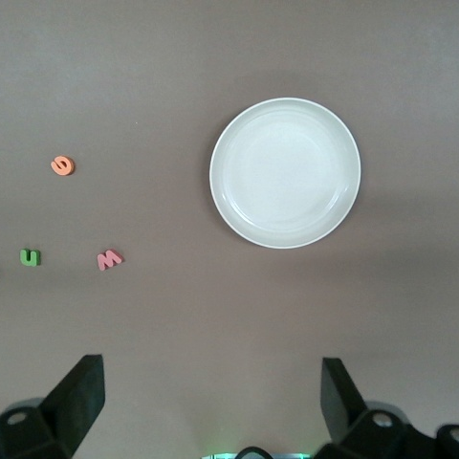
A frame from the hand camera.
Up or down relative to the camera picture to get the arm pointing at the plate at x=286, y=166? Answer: Up.
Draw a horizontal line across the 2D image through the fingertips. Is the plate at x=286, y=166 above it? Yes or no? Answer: Yes.
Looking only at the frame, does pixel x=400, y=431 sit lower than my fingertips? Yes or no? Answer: Yes.
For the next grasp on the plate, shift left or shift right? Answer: Right.
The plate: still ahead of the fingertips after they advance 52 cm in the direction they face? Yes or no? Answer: No.
